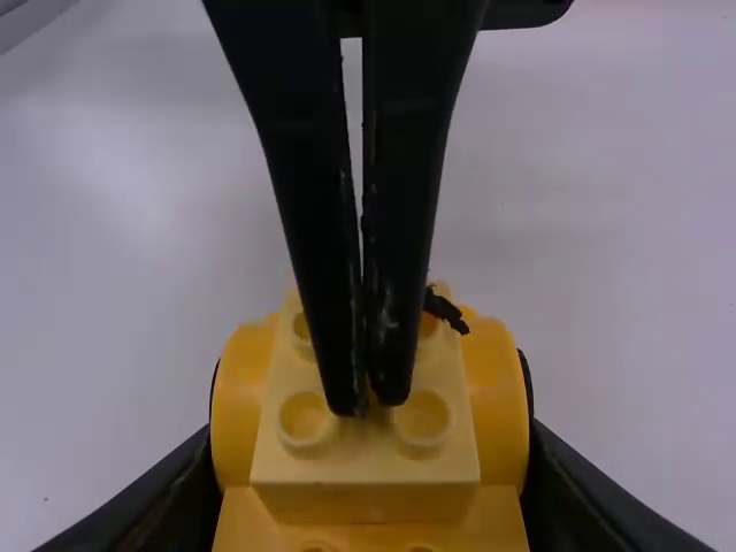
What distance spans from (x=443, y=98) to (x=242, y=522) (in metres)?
0.069

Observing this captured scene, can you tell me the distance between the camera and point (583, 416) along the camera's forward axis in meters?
0.105

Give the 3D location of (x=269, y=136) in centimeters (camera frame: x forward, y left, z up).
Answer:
(4.7, 1.0, 1.5)

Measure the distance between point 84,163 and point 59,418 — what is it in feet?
0.405

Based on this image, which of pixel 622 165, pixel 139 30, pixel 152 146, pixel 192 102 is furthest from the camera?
pixel 139 30

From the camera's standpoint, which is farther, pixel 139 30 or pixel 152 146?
pixel 139 30

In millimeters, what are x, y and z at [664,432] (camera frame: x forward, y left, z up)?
(101, -67, -34)

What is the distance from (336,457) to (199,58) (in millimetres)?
268

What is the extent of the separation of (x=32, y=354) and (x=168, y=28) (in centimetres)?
25.9

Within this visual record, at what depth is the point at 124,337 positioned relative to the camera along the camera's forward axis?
127 mm

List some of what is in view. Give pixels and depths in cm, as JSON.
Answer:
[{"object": "pale yellow studded plastic block", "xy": [369, 467], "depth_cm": 6.2}]

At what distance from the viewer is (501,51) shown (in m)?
0.245

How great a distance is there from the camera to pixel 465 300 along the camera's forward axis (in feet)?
0.425

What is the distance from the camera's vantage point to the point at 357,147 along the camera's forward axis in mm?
186

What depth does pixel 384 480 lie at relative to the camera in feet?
0.200

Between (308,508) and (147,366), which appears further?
(147,366)

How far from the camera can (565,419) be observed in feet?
0.343

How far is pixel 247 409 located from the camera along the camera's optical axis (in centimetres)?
7.9
